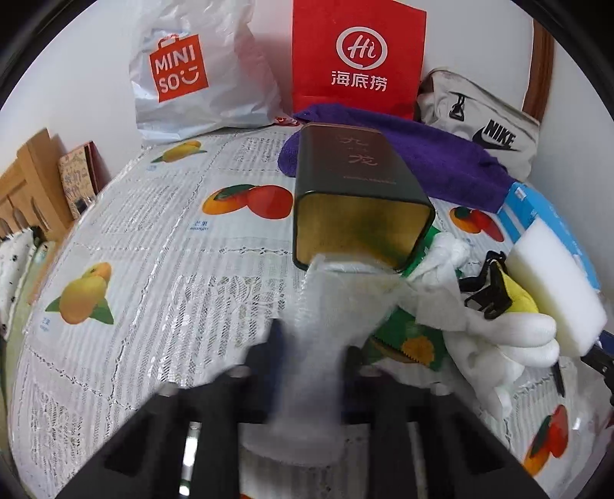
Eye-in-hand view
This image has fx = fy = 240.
The range from the camera to the point at (281, 415) is 0.090 m.
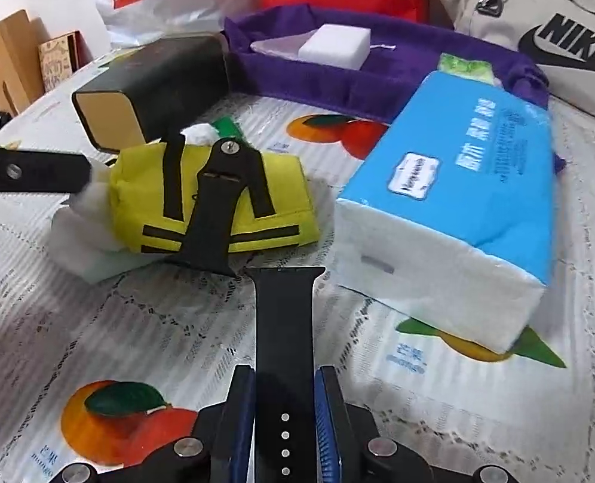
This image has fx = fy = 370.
The range from the camera to the point at (254, 216) is 0.185 m.
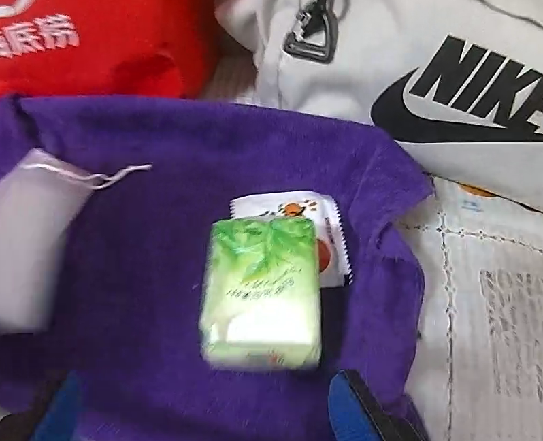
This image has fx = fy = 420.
The range from the camera to the point at (60, 332) is 0.206 m.
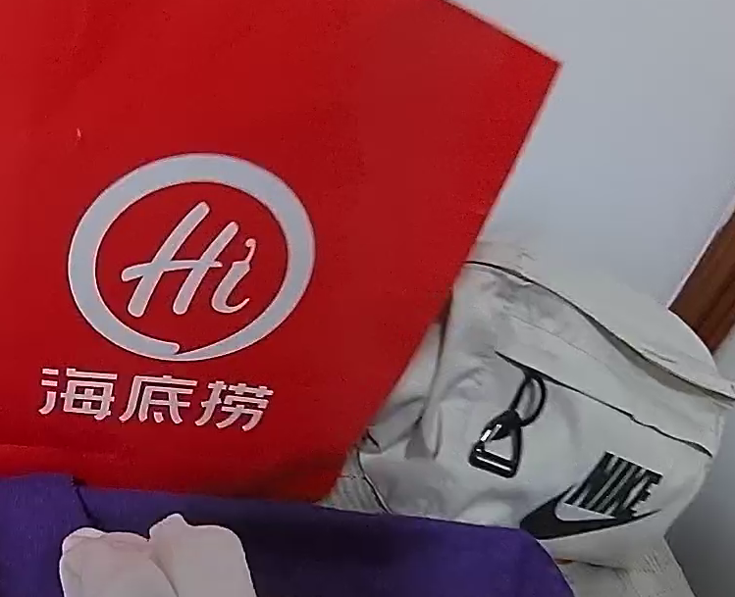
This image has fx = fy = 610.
The range from the camera to the point at (208, 284) is 0.208 m.
